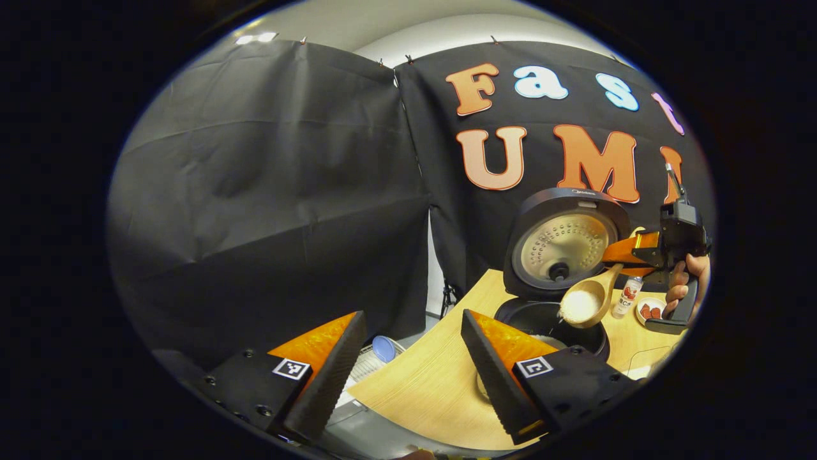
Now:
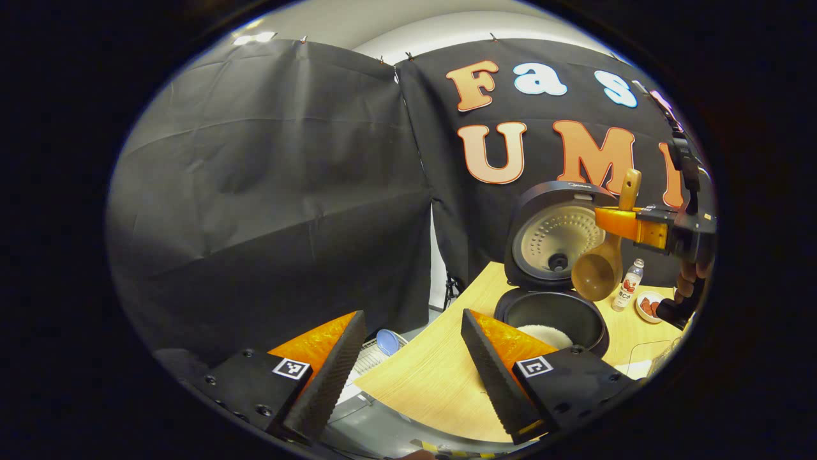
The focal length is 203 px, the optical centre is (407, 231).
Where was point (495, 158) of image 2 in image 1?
[494, 164]
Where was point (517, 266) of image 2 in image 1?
[517, 275]
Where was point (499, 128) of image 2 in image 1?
[498, 132]
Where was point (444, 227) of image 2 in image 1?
[442, 234]
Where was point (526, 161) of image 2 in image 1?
[526, 167]
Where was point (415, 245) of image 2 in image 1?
[413, 251]
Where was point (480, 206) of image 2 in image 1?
[478, 213]
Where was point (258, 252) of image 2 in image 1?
[251, 257]
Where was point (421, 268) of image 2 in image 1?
[418, 274]
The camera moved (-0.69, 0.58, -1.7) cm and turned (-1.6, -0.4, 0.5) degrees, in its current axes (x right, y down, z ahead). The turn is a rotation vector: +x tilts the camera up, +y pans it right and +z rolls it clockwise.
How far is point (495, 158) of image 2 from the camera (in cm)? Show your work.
Match in image 1: (494, 164)
Lens distortion: too large to triangulate
Estimated depth ≈ 83.3 cm
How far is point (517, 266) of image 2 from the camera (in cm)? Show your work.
Match in image 1: (517, 275)
Lens distortion: too large to triangulate
Estimated depth ≈ 37.8 cm
